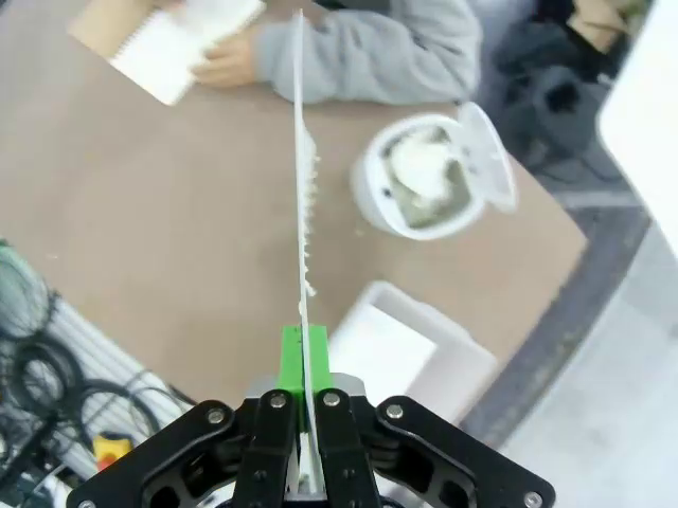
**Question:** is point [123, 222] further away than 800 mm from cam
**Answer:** No.

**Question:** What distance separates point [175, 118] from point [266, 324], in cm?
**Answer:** 33 cm.

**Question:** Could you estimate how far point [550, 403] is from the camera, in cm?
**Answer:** 147 cm.

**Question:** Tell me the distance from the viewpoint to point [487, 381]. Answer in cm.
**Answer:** 60 cm.

